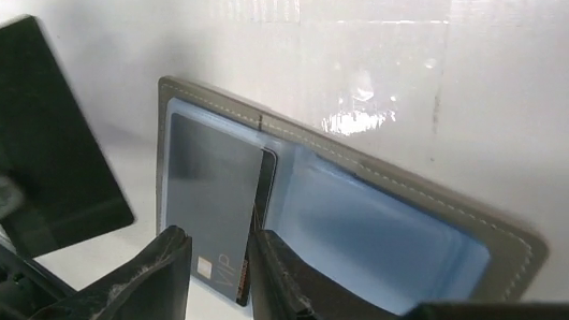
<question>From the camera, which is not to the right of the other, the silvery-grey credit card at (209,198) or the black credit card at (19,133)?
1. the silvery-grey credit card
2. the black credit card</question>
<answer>2. the black credit card</answer>
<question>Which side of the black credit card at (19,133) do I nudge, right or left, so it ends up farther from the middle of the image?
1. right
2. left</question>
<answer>1. right</answer>
